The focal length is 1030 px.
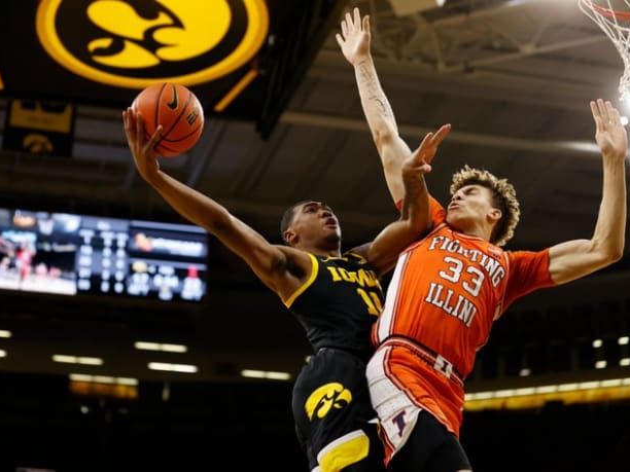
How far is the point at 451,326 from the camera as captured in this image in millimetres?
3960

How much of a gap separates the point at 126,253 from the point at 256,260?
7686 mm

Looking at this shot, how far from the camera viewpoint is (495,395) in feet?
56.6

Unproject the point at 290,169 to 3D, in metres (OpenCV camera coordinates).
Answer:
(-0.34, -0.94, 14.46)

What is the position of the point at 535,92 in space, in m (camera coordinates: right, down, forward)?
(2.59, -1.69, 12.13)

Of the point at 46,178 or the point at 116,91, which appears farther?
the point at 46,178

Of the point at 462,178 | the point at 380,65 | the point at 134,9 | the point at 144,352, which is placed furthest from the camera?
the point at 144,352

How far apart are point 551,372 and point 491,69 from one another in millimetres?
6701

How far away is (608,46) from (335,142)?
393 centimetres

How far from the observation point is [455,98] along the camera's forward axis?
12740 mm

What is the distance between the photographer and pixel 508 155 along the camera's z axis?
1405 centimetres

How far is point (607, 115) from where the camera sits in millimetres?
4430

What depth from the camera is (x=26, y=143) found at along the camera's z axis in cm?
985

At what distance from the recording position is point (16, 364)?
17.8m

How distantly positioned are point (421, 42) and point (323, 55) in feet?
3.46

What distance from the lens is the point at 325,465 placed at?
3.89m

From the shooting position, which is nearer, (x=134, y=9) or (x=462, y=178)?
(x=462, y=178)

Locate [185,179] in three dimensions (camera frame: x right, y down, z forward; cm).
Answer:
(-184, -81, 1478)

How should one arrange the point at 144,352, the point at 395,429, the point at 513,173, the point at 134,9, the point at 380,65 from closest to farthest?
the point at 395,429, the point at 134,9, the point at 380,65, the point at 513,173, the point at 144,352

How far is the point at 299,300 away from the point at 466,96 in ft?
28.2

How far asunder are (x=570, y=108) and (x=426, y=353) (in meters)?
9.16

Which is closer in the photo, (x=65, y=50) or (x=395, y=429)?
(x=395, y=429)

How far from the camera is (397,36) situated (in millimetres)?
11026
